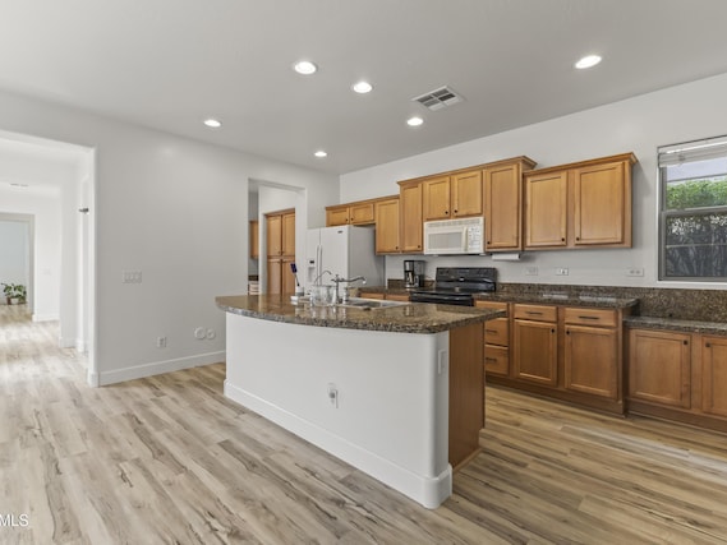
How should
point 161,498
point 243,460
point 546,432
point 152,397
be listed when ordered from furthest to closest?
point 152,397 → point 546,432 → point 243,460 → point 161,498

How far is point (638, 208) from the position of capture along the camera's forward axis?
3490 millimetres

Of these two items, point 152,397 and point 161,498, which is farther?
point 152,397

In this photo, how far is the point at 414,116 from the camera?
150 inches

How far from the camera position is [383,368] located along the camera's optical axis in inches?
82.9

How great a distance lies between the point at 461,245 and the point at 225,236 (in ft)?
9.63

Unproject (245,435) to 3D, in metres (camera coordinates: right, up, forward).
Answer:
(-0.86, -1.19, 2.63)

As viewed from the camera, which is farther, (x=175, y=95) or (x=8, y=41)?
(x=175, y=95)

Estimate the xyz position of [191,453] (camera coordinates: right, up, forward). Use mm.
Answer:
(-1142, -1197, 2376)

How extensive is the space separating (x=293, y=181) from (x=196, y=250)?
1.82 meters

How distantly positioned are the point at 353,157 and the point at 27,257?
832 cm

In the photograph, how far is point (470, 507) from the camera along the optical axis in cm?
191

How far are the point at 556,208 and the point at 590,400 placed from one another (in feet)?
5.81

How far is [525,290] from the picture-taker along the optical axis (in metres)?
4.14

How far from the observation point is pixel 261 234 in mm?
6843

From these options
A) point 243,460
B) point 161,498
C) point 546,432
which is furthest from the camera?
point 546,432

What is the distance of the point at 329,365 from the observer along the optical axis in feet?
7.93

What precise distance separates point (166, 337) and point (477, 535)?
375 centimetres

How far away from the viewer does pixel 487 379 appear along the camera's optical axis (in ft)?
12.8

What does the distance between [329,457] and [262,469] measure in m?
0.42

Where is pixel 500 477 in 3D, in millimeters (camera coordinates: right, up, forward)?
(791, -1199, 2188)

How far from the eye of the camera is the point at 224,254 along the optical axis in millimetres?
4663

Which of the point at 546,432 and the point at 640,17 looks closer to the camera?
the point at 640,17
